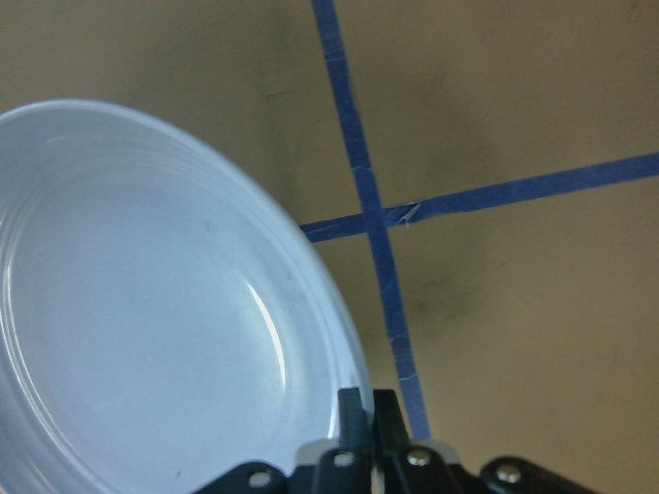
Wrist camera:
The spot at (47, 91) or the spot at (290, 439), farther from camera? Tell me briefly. The spot at (47, 91) lies farther out.
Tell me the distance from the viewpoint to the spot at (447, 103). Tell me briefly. I'd say 21.6 centimetres.
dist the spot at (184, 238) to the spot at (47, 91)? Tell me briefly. Close to 13.2 centimetres.
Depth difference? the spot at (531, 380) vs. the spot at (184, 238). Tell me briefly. Something like 3.5 centimetres.
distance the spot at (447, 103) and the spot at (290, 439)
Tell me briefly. About 16.1 centimetres, straight-line.
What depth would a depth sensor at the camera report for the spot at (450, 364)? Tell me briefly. The depth is 23.9 centimetres.
